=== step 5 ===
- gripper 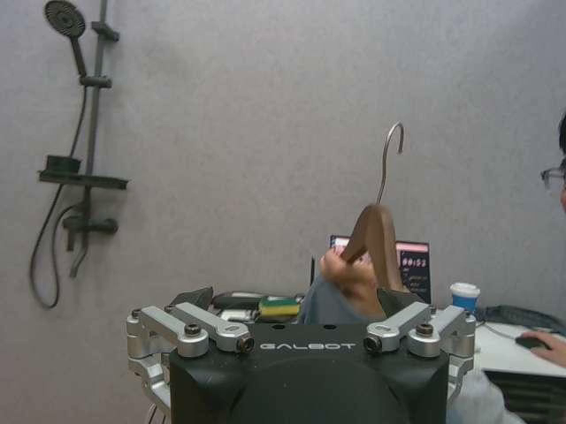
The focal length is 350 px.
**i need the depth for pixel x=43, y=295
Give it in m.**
1.31 metres.

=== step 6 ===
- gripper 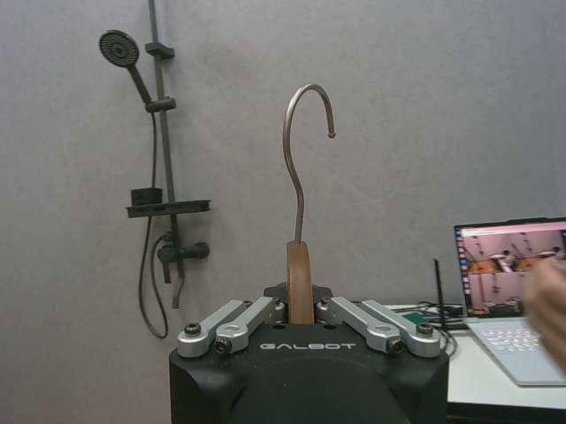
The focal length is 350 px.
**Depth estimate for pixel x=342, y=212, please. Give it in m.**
1.12 metres.

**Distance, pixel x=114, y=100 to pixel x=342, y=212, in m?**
0.95 metres.

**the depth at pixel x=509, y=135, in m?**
0.98 metres.

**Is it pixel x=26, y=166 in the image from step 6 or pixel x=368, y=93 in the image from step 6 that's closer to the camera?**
Pixel x=368, y=93 in the image from step 6.

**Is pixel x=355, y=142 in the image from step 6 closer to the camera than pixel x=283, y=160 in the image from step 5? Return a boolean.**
True

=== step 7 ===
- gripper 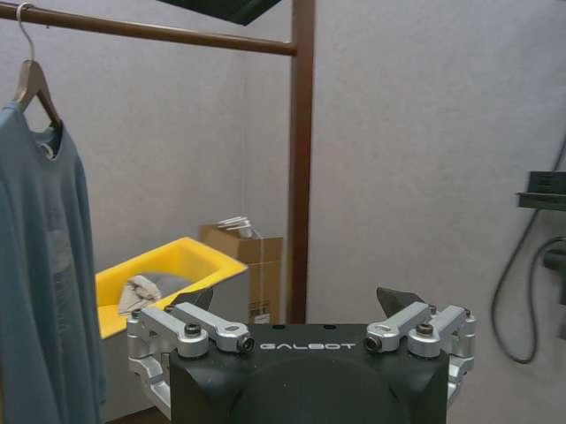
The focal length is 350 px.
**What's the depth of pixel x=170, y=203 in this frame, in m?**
1.79 metres.

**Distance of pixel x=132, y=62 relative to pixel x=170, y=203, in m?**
0.69 metres.

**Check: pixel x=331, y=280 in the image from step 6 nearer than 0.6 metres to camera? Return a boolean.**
False

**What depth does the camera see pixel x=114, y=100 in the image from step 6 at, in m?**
1.30 metres.

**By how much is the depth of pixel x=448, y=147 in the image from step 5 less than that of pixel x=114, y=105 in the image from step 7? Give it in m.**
0.30 metres.

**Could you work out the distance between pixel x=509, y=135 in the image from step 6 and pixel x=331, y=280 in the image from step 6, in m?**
0.68 metres.

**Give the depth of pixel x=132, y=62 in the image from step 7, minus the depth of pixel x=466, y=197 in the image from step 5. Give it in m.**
0.31 metres.

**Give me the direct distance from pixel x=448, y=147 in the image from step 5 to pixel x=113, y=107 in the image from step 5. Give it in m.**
1.27 metres.

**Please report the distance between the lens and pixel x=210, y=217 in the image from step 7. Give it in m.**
1.90 metres.

